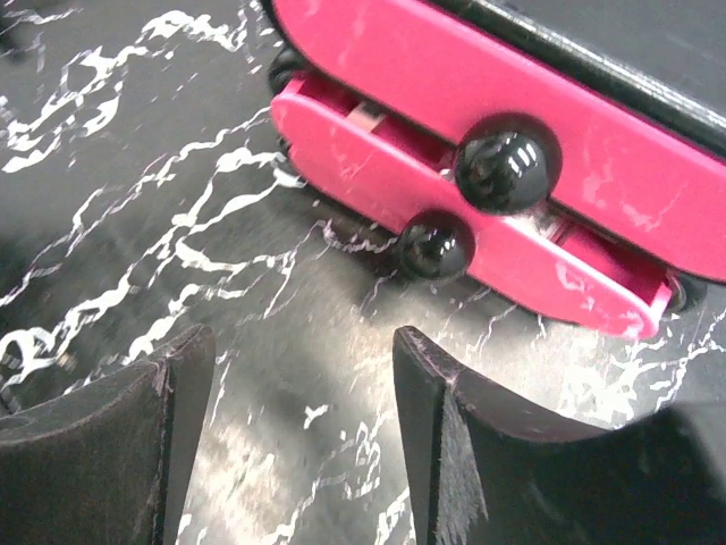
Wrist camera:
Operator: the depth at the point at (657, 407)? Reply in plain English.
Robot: Around 29.6 centimeters.
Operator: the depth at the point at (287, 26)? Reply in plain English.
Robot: Around 16.3 centimeters.
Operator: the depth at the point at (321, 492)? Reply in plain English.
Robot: Around 26.8 centimeters.
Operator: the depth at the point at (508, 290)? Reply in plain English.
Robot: Around 26.3 centimeters.
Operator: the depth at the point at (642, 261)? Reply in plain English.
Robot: Around 19.9 centimeters.
